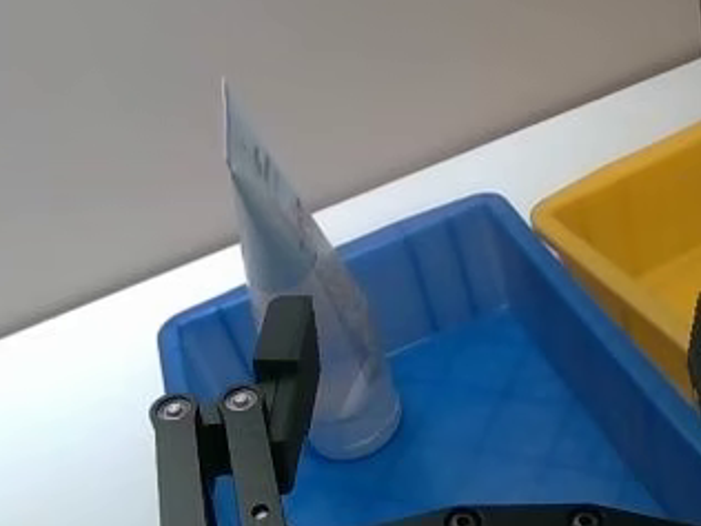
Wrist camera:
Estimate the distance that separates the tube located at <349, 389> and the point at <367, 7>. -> Approximately 27.4 cm.
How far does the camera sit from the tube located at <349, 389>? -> Approximately 34.8 cm.
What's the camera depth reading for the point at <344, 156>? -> Approximately 57.7 cm.
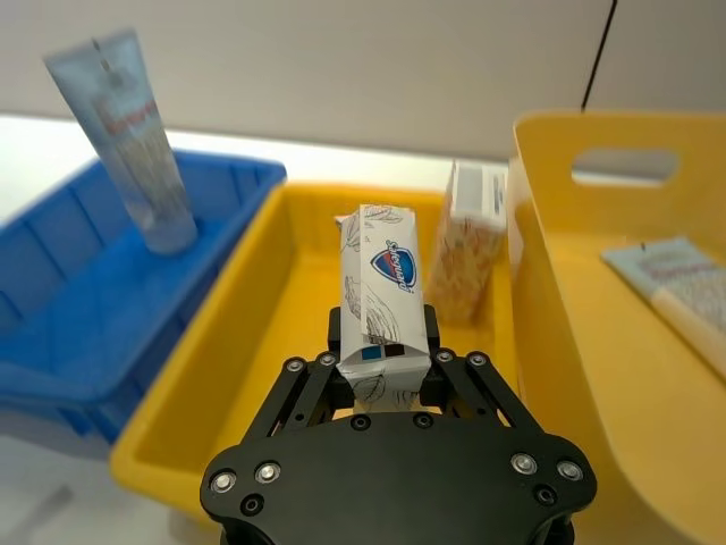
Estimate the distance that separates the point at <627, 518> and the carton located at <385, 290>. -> Approximately 11.1 cm.
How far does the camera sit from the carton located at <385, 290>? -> Approximately 14.8 cm.
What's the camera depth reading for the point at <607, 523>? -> Approximately 15.8 cm.
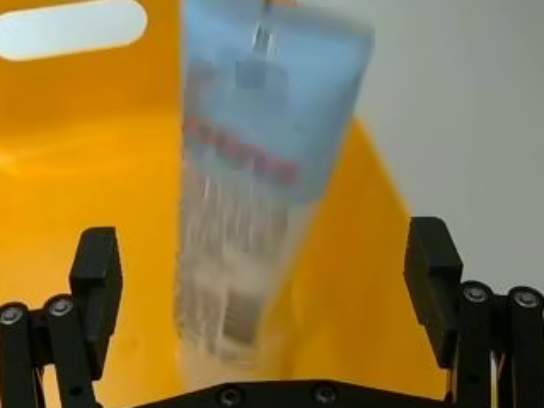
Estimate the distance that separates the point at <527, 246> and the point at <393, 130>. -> Approximately 10.4 cm.
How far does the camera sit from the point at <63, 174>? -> Approximately 37.1 cm.
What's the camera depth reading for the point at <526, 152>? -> Approximately 43.1 cm.
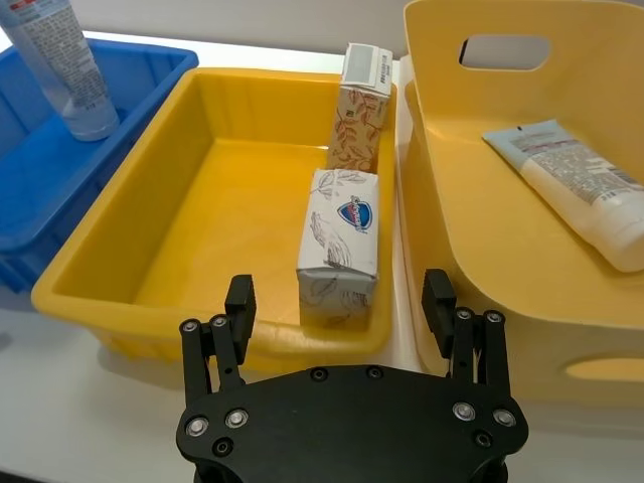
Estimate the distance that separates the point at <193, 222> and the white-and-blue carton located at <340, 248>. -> Approximately 18.5 cm.
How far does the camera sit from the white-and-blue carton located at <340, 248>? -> Approximately 16.6 cm.
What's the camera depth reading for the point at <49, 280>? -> Approximately 19.9 cm.
